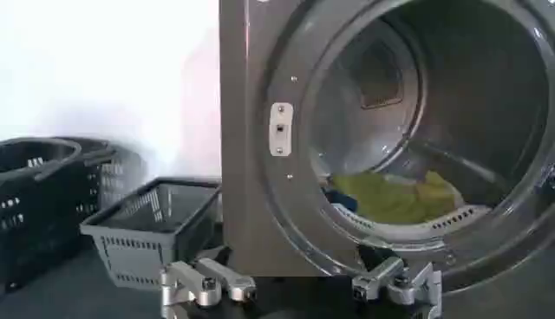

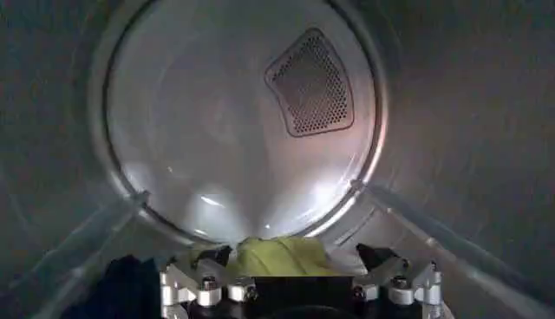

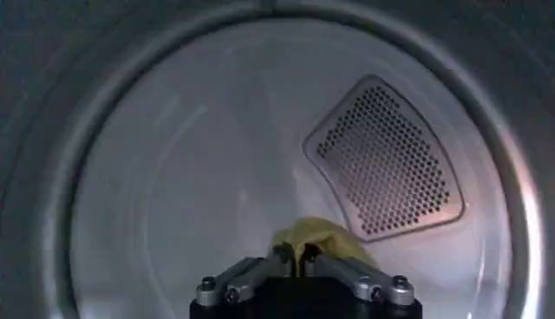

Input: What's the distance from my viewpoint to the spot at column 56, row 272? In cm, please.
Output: It's 36.0 cm away.
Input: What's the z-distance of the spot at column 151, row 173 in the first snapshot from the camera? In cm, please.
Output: Depth: 61.1 cm.
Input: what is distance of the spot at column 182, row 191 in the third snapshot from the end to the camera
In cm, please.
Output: I'd say 59.2 cm.
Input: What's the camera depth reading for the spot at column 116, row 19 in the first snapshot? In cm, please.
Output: It's 51.2 cm away.
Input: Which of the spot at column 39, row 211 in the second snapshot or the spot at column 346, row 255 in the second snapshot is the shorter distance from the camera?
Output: The spot at column 39, row 211 in the second snapshot is nearer.
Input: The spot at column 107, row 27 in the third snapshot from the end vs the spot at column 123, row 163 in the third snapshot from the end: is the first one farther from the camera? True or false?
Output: False.
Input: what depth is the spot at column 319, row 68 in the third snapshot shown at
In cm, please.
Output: The camera is 41.7 cm from the spot at column 319, row 68 in the third snapshot shown.
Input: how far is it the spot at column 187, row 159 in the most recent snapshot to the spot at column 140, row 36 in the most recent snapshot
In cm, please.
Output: They're about 17.4 cm apart.
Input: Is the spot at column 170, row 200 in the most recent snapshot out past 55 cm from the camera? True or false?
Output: False.
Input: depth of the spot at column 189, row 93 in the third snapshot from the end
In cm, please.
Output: Maybe 54.9 cm.
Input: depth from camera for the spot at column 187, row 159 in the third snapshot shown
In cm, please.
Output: Looks like 41.7 cm.
